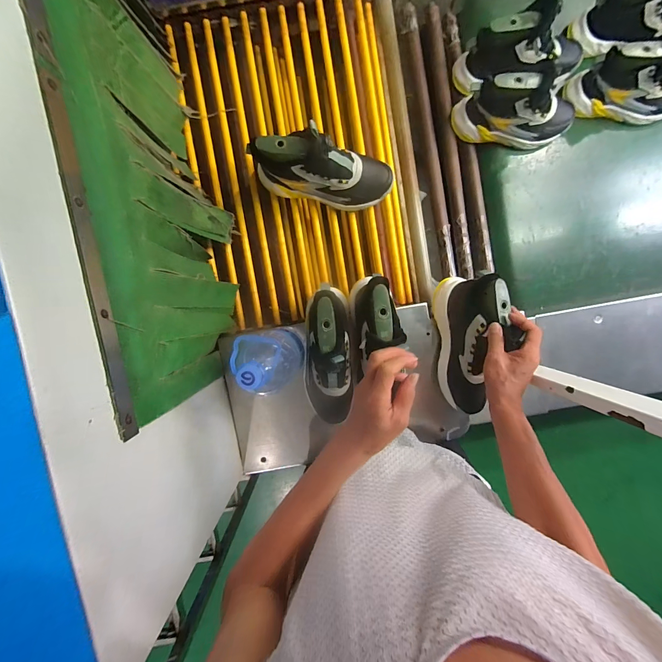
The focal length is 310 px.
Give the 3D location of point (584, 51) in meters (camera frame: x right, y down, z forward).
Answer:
(0.551, -0.608, 0.681)

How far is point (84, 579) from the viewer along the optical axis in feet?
0.879

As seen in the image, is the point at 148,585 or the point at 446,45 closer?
the point at 148,585

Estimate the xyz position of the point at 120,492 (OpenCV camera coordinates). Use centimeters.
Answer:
(-22.0, 16.9, 32.7)

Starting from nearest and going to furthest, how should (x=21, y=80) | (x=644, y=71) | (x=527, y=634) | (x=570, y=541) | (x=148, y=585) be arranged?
1. (x=527, y=634)
2. (x=21, y=80)
3. (x=148, y=585)
4. (x=570, y=541)
5. (x=644, y=71)

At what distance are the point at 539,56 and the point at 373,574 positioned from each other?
89.7cm

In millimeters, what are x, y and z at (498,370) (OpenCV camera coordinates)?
(255, 60, 478)

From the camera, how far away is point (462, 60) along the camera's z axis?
676mm

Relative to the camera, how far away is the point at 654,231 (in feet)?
2.402

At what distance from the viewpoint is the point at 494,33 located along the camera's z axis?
0.590m

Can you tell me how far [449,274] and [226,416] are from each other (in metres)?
0.567

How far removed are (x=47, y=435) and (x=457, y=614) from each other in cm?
34.3

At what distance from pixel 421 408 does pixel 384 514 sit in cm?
33.3

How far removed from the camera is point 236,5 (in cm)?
63.2

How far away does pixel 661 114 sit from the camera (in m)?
0.689

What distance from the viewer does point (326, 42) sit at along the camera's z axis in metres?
0.626

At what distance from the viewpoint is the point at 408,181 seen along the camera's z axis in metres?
0.674

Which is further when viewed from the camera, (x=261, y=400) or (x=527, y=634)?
(x=261, y=400)

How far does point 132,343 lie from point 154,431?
114 millimetres

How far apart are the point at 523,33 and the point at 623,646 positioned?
871mm

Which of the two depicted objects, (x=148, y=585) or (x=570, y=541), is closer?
(x=148, y=585)

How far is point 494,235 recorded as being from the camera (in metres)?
0.783

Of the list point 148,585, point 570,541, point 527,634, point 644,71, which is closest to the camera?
point 527,634
